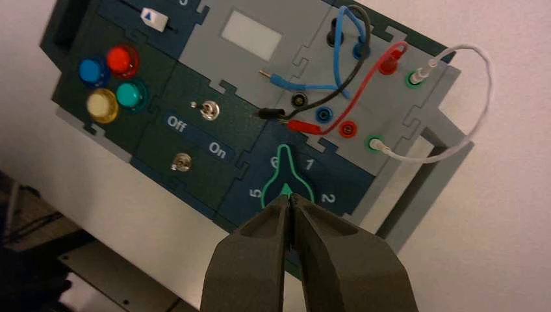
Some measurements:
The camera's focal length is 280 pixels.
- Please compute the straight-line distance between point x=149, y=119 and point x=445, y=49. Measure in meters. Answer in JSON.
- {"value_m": 0.249}
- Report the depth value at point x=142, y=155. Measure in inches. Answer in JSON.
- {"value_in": 10.3}
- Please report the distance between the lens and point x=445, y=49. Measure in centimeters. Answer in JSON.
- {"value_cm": 19.2}
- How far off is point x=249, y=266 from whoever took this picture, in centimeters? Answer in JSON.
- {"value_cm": 7.2}
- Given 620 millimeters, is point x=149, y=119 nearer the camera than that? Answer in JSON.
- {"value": true}
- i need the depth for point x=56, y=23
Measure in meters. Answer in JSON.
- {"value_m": 0.276}
